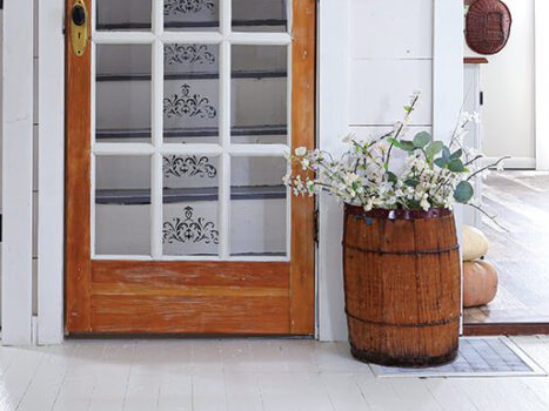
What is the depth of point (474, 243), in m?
3.949
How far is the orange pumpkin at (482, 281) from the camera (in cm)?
386.5
